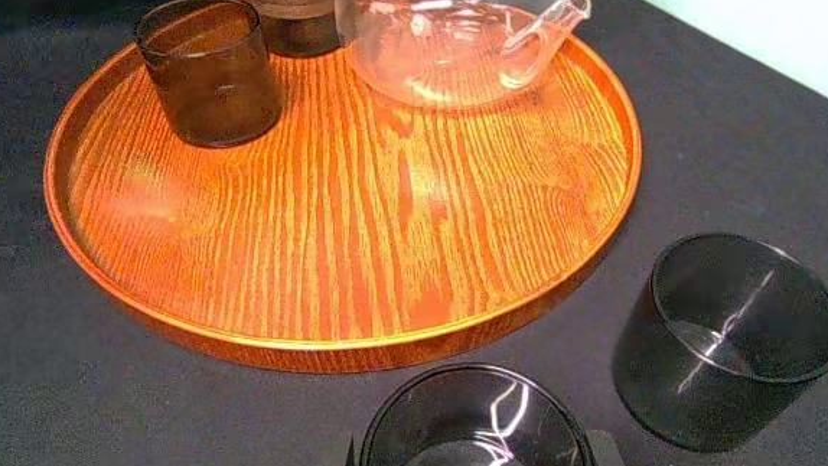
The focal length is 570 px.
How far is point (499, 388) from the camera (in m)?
0.187
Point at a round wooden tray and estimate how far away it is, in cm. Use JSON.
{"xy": [346, 225], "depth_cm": 29.0}
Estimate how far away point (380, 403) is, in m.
0.231
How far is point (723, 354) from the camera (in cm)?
24.7
